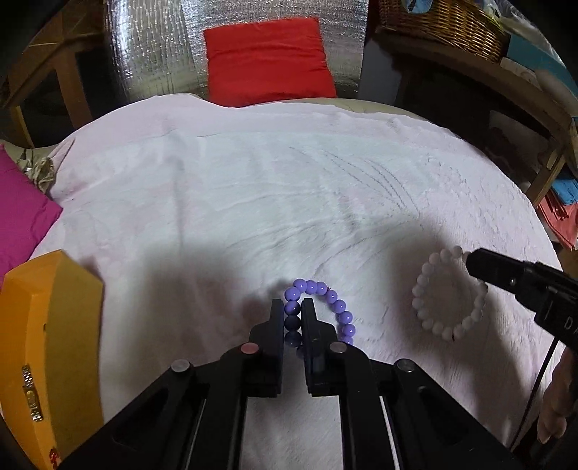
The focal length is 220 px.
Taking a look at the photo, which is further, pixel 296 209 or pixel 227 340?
pixel 296 209

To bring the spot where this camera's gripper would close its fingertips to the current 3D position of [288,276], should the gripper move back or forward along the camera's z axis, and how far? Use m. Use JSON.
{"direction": "forward", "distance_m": 0.038}

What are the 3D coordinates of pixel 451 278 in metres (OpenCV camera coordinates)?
(0.146, 0.027, 0.160)

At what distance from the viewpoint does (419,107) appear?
72.1 centimetres

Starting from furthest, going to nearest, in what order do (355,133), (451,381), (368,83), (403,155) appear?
1. (368,83)
2. (355,133)
3. (403,155)
4. (451,381)

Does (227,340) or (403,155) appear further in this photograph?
(403,155)

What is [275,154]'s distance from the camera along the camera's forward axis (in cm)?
27.5

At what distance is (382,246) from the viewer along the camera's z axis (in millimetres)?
182

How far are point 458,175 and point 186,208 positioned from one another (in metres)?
0.396

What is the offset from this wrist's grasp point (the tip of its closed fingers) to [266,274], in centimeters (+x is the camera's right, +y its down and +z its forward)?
(-1.7, -1.5, 3.9)

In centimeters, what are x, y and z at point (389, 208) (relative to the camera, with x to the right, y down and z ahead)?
(10.4, -4.2, 21.1)

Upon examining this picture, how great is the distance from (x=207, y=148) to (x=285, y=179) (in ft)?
0.516

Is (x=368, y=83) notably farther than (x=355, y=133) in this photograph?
Yes

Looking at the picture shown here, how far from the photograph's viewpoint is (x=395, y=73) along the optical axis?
0.692m

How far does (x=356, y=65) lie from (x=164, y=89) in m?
0.781

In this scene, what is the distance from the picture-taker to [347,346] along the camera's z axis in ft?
0.261

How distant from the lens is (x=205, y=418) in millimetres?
44

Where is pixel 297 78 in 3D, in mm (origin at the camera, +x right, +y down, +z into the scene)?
(25, -513, 527)

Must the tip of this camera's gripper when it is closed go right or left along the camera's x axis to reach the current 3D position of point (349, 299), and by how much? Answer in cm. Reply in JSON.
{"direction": "right", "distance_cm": 4.5}

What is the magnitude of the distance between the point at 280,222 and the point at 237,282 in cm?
6.8

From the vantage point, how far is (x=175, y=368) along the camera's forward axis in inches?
2.50

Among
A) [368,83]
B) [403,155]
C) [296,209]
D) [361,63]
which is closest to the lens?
[296,209]

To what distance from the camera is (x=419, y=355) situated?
12.8cm

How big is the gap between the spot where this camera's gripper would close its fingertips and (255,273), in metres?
0.050

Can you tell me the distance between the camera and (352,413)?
0.047 metres

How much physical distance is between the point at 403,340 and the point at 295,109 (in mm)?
447

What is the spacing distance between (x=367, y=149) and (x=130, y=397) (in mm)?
391
